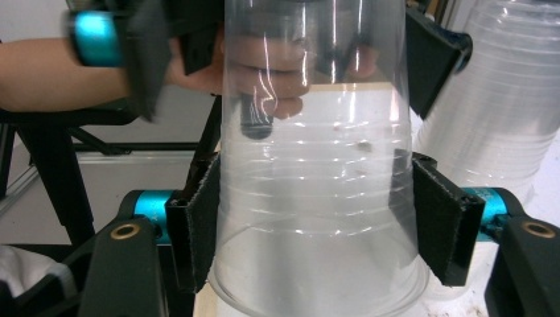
Q: depth from camera for the point at <295, 102>
Roughly is fine. Tell me briefly.
A: The scene depth at the point at <295, 102> is 76 millimetres.
Q: Determine whether the point at <271, 120> is positioned farther from the camera than the point at <29, 223>.
A: No
Q: How far from the camera would you say the point at <201, 259> is? Roughly is fine. Use a full sentence.
A: From where the picture was taken, the point at <201, 259> is about 76 millimetres away.
